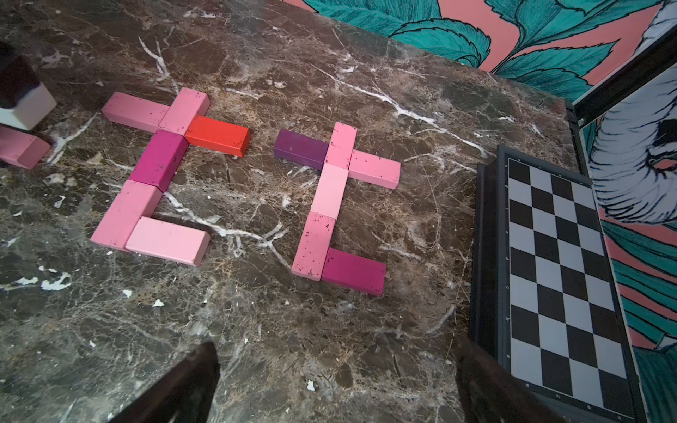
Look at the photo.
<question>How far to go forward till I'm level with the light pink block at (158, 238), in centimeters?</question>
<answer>That'd be 12.0 cm.</answer>
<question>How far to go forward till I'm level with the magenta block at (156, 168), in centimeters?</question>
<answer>That'd be 16.9 cm.</answer>
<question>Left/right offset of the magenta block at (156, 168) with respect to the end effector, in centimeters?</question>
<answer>Around 18.2 cm left.</answer>
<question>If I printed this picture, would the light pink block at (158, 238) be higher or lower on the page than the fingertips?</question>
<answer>The light pink block at (158, 238) is higher in the picture.</answer>
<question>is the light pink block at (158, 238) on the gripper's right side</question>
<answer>No</answer>
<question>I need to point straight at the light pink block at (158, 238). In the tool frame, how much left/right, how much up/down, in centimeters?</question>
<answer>It's 16.2 cm left and 2.4 cm down in the gripper's frame.</answer>
